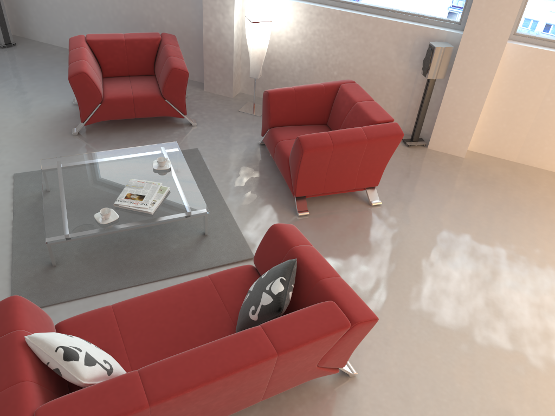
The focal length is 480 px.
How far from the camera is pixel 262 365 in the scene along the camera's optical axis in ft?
7.22

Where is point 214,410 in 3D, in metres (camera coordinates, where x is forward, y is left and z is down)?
(2.35, 0.31, 0.99)

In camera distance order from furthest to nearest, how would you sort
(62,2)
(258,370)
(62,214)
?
1. (62,2)
2. (62,214)
3. (258,370)

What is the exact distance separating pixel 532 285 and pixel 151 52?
439cm

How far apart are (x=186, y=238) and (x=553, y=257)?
3039 mm

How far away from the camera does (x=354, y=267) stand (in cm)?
373

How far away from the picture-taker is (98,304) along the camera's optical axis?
10.7ft

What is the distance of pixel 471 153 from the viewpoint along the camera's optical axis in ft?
17.4

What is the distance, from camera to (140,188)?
3.79 meters

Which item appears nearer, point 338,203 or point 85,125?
point 338,203

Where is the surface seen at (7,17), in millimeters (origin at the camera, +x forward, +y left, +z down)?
(6492, 3649, -2573)

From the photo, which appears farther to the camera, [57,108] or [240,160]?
[57,108]

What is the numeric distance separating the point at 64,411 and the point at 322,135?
9.05 feet

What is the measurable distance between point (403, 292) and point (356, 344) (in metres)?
1.11

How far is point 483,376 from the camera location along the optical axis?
120 inches

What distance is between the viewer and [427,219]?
4.29 m

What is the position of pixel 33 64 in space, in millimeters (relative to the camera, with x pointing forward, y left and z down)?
(6267, 3183, -1869)

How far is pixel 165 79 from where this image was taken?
16.1 ft

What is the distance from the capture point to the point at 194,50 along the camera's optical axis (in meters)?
6.00

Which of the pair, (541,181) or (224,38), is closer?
(541,181)

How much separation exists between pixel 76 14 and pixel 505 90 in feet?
17.8

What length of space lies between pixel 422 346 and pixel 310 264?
109cm

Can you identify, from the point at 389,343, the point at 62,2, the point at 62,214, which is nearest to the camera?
the point at 389,343
